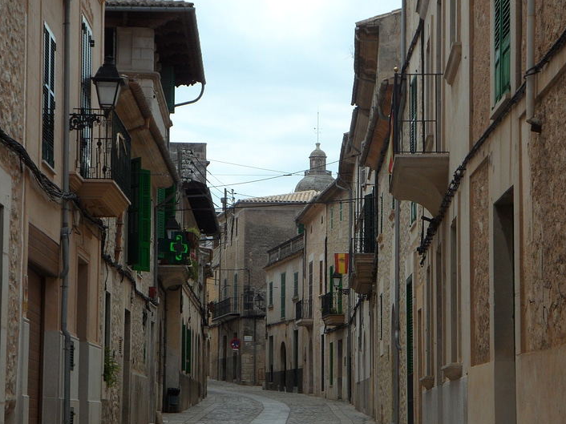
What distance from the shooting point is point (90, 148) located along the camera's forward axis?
1745cm

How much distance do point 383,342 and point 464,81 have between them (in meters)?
14.8

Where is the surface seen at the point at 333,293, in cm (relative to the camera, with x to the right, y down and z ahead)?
(195, 314, 4342)

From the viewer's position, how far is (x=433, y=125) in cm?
1565

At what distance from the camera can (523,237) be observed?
8.58 meters

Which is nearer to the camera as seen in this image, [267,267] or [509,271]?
[509,271]

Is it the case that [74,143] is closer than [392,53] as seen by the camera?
Yes

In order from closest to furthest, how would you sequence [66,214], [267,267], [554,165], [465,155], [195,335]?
[554,165]
[465,155]
[66,214]
[195,335]
[267,267]

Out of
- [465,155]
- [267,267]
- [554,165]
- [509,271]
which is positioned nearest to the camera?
[554,165]

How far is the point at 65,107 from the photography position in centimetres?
1562

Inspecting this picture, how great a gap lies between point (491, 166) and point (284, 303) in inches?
1994

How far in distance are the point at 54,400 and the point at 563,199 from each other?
9.93m

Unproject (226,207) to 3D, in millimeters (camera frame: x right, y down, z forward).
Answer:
(-2978, -253, 59648)

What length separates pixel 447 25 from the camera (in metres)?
13.3

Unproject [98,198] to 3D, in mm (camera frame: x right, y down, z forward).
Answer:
(-2682, -198, 16428)

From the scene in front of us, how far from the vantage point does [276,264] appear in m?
61.8

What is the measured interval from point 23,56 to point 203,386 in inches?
1299

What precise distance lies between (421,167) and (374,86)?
1647cm

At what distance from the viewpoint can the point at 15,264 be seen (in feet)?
41.9

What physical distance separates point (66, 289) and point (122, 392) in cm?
687

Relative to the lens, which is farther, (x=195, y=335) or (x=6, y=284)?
(x=195, y=335)

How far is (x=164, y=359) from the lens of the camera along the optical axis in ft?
105

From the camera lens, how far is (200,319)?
46.9 meters
